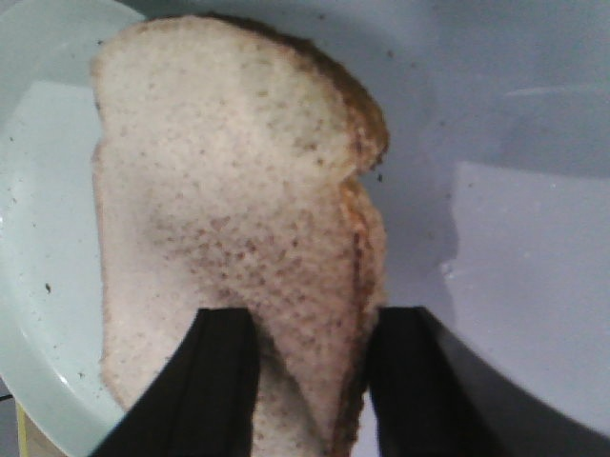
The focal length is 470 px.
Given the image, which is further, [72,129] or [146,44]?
[72,129]

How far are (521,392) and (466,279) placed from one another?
0.190 feet

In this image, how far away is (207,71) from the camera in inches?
4.68

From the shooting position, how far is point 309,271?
0.108 metres

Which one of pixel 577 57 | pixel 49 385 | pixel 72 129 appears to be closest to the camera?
pixel 577 57

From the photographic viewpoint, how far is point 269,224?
0.374 ft

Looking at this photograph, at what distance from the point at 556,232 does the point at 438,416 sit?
6.4cm

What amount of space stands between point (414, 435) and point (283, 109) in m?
0.071

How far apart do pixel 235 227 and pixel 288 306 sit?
0.081 feet

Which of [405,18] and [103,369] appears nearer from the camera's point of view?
[405,18]

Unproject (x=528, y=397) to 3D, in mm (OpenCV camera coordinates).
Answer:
(36, 29, 76)

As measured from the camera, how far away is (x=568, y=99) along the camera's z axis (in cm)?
11.4

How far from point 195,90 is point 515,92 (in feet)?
0.267

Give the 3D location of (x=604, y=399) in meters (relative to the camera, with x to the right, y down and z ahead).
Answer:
(0.078, 0.047, 0.121)

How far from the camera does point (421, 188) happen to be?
13.5cm

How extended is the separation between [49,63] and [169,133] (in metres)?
0.101

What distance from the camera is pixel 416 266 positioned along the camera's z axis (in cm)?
14.0

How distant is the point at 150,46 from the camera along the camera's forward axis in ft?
0.419

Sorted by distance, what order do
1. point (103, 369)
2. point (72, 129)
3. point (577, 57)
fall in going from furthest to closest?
1. point (72, 129)
2. point (103, 369)
3. point (577, 57)

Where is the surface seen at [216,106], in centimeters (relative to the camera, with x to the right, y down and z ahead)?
(-2.2, -2.8, 11.9)

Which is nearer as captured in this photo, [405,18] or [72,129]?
[405,18]

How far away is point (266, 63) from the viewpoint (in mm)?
108

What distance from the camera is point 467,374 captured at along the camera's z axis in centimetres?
8.3
